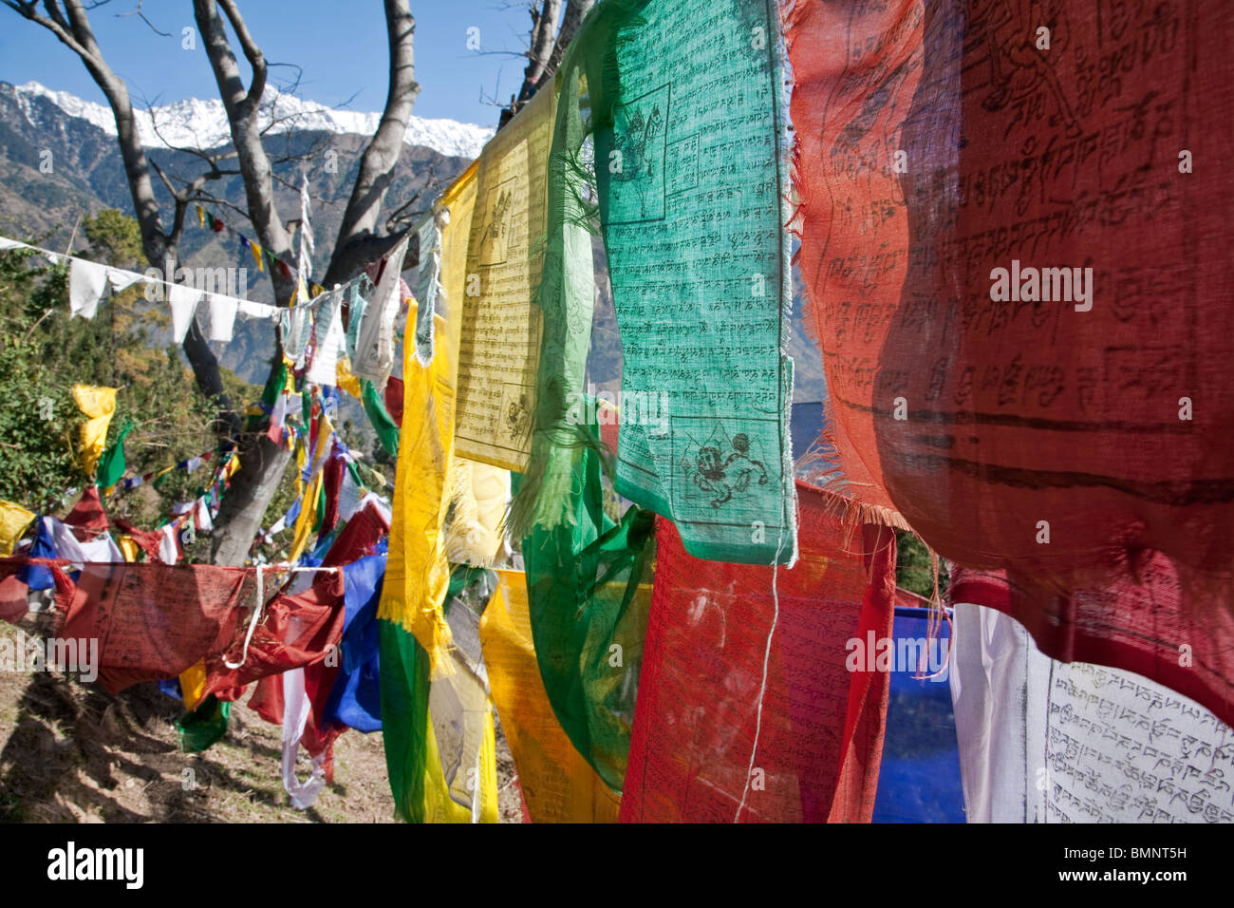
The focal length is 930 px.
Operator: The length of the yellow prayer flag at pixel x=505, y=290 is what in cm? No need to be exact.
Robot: 36 centimetres.
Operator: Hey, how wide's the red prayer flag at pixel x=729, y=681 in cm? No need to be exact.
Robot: 27 centimetres.
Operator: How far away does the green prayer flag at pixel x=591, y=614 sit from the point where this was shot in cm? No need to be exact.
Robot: 88 centimetres.
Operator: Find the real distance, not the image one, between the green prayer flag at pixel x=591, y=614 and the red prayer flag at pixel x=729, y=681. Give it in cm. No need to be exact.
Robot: 20 centimetres.
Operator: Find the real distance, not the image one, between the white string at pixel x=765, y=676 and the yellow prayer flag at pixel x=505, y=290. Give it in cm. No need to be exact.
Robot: 45 centimetres.
